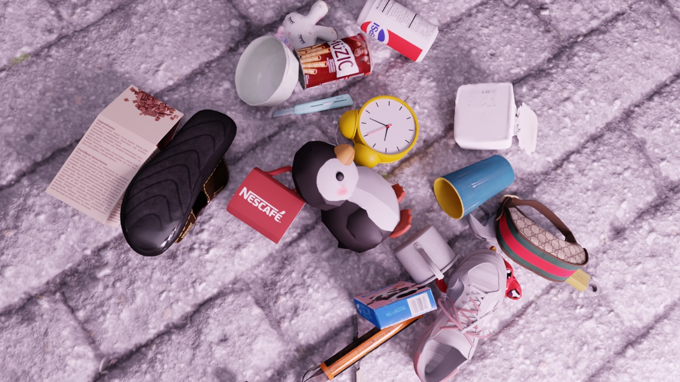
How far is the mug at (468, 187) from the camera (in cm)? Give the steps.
Edge pixels: (437, 203), (514, 172)
Physical size ~ 14.1 cm
Apparent size = sqrt((514 - 437)**2 + (203 - 172)**2) = 83 px
Focal length ~ 490 px
Distance from the camera = focal length * physical size / apparent size = 490 * 14.1 / 83 = 83.2 cm
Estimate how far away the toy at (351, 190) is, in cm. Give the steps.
Edge pixels: (305, 142), (381, 243)
Physical size ~ 19.2 cm
Apparent size = sqrt((381 - 305)**2 + (243 - 142)**2) = 126 px
Distance from the camera = focal length * physical size / apparent size = 490 * 19.2 / 126 = 74.7 cm
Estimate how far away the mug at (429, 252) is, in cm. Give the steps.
Edge pixels: (411, 237), (442, 278)
Physical size ~ 8.3 cm
Apparent size = sqrt((442 - 411)**2 + (278 - 237)**2) = 51 px
Distance from the camera = focal length * physical size / apparent size = 490 * 8.3 / 51 = 79.7 cm
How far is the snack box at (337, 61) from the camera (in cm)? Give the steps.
Edge pixels: (299, 69), (370, 52)
Physical size ~ 12.5 cm
Apparent size = sqrt((370 - 299)**2 + (69 - 52)**2) = 73 px
Distance from the camera = focal length * physical size / apparent size = 490 * 12.5 / 73 = 83.9 cm
